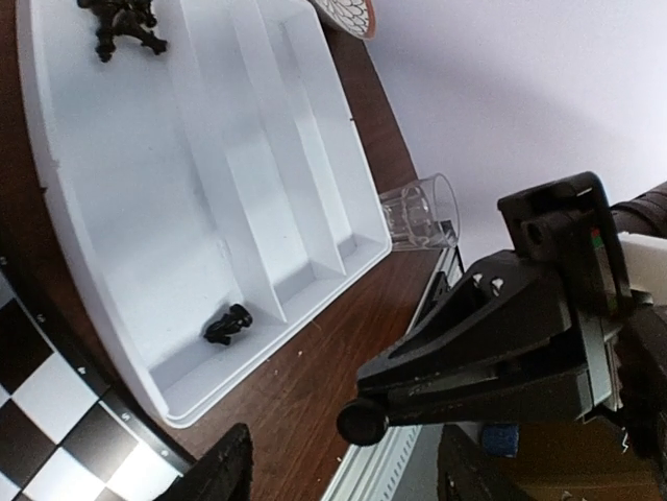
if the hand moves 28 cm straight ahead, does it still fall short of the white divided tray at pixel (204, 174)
No.
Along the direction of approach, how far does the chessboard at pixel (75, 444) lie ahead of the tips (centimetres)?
0.7 cm.
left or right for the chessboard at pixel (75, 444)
Left.
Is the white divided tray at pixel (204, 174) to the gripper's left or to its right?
Left.
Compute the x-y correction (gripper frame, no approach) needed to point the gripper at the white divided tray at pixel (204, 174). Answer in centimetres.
9.4 cm to the left, then 5.0 cm up.
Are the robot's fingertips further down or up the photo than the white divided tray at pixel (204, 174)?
Down.
